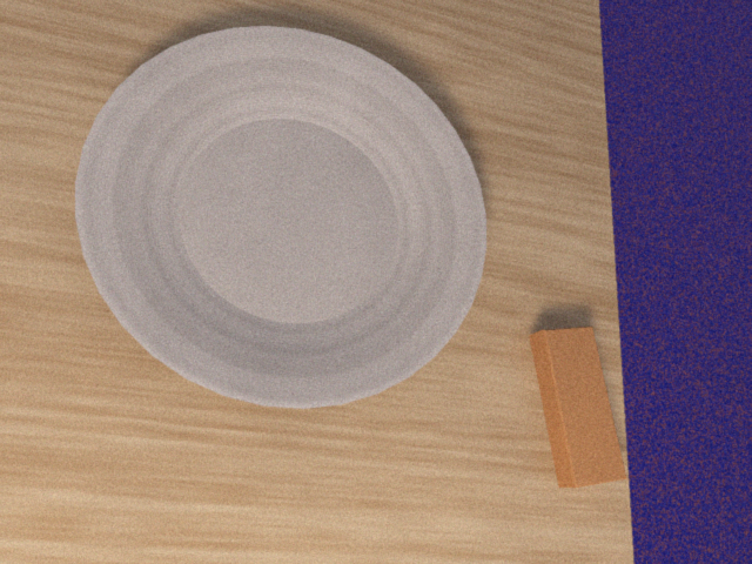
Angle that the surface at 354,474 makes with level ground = 0 deg
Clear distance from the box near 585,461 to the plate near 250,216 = 2 in
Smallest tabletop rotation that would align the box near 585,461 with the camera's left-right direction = 82 deg
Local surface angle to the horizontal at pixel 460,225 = 30 deg
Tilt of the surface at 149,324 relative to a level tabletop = 30 deg
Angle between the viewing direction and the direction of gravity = 24 deg
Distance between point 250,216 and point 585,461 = 8 in
